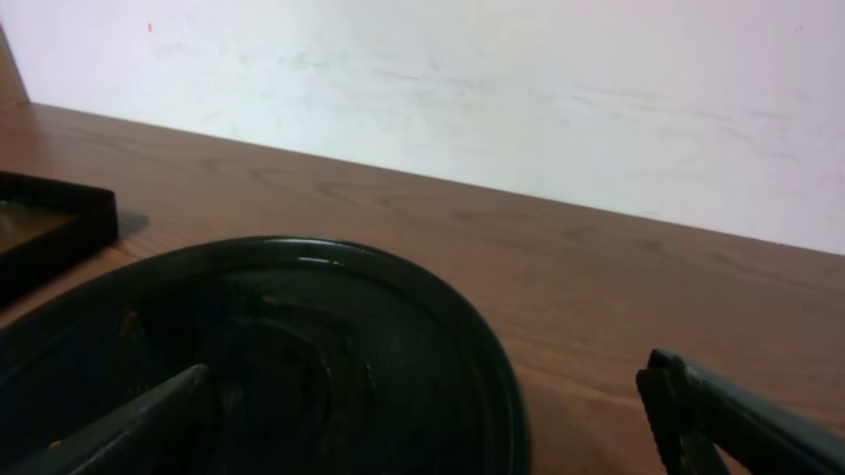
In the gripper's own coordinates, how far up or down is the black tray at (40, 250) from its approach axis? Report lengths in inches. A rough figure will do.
It's 4 in down in the gripper's frame.

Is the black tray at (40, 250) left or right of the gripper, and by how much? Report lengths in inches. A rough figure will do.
Should be 13 in to the left.

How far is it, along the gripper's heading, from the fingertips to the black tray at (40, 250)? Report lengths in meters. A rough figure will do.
0.25 m or so.

